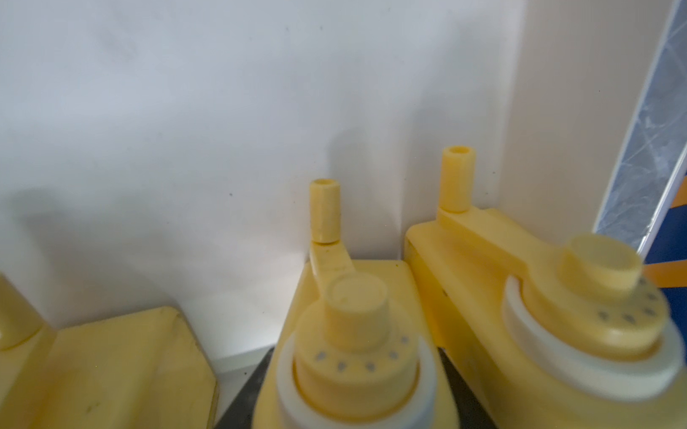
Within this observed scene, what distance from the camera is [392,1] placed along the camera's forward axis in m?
0.086

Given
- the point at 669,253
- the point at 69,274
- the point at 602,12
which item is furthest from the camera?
the point at 669,253

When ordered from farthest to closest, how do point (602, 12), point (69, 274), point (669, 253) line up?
point (669, 253) > point (69, 274) > point (602, 12)

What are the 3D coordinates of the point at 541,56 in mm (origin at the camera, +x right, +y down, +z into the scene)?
(72, -53, 97)

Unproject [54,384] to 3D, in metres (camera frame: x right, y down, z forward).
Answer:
(-0.088, 0.048, 0.093)

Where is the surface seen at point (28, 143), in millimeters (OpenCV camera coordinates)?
(-93, -20, 87)

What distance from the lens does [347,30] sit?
87 millimetres

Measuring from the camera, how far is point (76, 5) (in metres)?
0.074

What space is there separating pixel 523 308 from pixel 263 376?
0.234 ft

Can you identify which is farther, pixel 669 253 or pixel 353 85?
pixel 669 253

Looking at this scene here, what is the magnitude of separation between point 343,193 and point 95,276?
0.095 m

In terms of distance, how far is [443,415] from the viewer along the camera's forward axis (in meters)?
0.064

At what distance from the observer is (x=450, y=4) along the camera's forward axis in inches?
3.51

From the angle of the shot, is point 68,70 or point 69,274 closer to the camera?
point 68,70

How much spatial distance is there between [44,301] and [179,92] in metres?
0.091

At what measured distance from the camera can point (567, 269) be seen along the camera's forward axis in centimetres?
6.7

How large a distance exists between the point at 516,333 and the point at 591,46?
8.5 cm

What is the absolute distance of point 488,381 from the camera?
77mm

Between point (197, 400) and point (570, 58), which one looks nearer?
point (570, 58)

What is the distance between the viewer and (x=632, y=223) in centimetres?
16.1

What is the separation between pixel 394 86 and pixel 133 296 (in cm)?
12.4

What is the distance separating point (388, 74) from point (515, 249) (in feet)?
0.218

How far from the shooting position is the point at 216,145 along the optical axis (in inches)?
3.78
